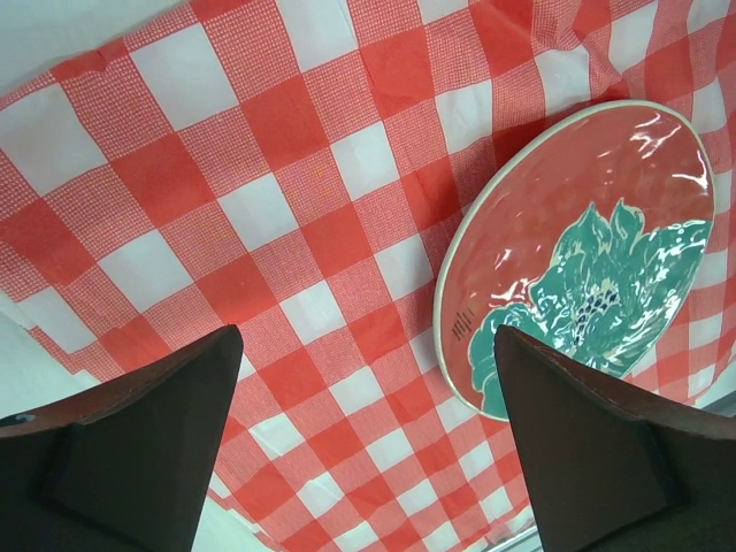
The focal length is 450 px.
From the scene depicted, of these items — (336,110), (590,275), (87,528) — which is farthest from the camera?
(590,275)

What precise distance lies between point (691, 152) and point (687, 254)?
0.262ft

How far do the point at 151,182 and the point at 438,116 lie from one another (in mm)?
136

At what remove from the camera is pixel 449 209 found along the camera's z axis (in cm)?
24.9

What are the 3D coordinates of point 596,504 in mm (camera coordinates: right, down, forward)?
(42, 41, 83)

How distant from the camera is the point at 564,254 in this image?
0.29 m

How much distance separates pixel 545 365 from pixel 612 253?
238 mm

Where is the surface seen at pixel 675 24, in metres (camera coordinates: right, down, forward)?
(0.172, -0.146, 0.252)

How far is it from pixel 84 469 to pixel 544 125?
25.1 cm

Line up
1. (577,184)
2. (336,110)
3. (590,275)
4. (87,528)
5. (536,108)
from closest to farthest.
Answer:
1. (87,528)
2. (336,110)
3. (536,108)
4. (577,184)
5. (590,275)

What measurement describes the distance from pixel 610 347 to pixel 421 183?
0.21 m

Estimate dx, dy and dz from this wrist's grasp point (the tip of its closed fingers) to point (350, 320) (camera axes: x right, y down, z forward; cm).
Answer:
(-1.0, 0.4, 10.7)

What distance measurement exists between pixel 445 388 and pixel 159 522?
23.6 cm

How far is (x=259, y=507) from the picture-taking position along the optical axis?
0.28m

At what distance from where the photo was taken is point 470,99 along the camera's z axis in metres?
0.22

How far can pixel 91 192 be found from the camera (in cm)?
17.8

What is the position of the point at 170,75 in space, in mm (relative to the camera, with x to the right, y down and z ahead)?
(-76, -79, 170)

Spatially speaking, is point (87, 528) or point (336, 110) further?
point (336, 110)

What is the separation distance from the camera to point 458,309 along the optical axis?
10.40 inches

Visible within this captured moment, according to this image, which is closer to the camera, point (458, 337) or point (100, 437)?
point (100, 437)

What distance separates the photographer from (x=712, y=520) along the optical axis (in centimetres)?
5.8

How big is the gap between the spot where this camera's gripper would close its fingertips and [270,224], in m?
0.09

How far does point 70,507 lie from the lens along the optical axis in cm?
6.7

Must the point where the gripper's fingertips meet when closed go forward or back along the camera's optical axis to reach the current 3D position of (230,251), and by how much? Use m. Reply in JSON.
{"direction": "forward", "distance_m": 0.066}

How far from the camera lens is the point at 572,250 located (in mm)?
291

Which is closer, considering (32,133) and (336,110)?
(32,133)

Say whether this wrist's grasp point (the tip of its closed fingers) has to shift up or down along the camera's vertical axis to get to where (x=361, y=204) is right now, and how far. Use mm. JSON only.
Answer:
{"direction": "up", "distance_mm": 57}
